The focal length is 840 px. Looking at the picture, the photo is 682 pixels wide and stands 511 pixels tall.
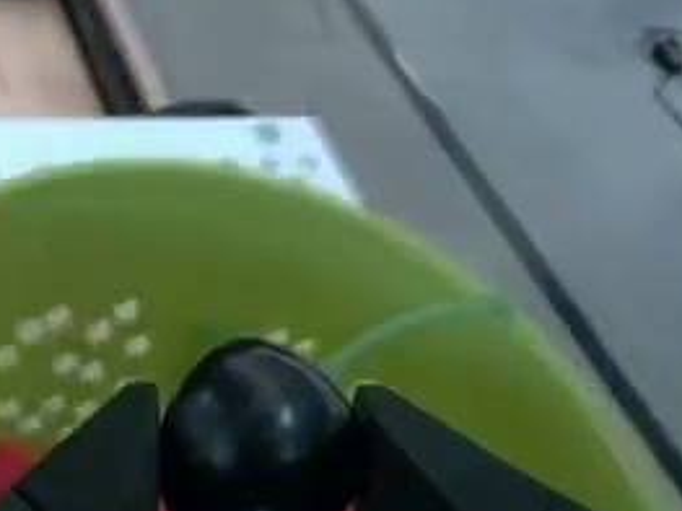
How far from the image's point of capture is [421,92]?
7.176ft

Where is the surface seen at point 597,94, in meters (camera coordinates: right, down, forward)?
(0.703, -0.451, 2.566)

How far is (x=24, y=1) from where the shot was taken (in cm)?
49.8

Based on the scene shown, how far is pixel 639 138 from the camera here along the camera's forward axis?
251.0 centimetres

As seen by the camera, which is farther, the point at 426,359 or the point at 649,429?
the point at 649,429

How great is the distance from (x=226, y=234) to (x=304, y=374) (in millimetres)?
69

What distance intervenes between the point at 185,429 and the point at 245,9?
2100 mm

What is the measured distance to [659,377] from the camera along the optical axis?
188.6 centimetres

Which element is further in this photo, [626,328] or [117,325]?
[626,328]

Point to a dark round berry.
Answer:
[255,444]

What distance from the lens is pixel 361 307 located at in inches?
6.80

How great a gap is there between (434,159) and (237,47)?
1.718ft

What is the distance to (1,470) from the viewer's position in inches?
5.37

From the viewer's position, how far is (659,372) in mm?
1898

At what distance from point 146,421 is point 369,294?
0.087 metres

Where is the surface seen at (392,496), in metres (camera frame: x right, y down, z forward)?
(0.005, 0.025, 0.089)

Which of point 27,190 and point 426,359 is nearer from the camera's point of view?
point 27,190

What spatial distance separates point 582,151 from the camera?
7.654ft
